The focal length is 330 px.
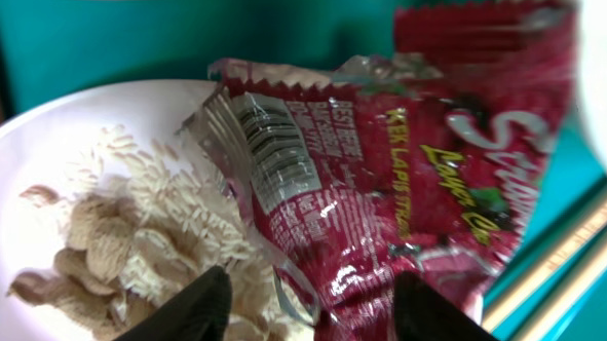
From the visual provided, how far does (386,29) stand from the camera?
95mm

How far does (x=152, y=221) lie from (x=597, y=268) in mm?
169

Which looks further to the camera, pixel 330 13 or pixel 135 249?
pixel 135 249

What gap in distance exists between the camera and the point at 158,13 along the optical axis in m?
0.095

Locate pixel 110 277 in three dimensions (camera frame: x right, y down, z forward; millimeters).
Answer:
(-70, 39, 122)

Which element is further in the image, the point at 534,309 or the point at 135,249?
the point at 534,309

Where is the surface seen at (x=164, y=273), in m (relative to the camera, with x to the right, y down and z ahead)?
(-0.049, 0.036, 0.119)

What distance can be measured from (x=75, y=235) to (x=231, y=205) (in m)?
0.058

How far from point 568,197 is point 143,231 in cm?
15.0

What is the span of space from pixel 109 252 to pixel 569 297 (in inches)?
7.10

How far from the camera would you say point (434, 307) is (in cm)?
7.0

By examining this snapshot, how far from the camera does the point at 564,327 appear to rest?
0.147 metres

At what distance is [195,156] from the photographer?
107 mm

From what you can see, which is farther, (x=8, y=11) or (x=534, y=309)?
(x=534, y=309)

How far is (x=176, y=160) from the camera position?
10.7 cm

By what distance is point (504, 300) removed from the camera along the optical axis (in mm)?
131

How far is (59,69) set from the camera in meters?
0.102

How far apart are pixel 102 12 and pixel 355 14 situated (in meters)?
0.072

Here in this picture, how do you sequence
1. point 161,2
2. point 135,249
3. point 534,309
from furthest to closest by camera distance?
point 534,309
point 135,249
point 161,2

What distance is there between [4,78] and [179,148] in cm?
5.6

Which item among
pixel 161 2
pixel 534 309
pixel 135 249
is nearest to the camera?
pixel 161 2

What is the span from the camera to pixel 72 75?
0.337 feet

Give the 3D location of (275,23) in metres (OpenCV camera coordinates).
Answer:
(-0.008, -0.042, 0.095)
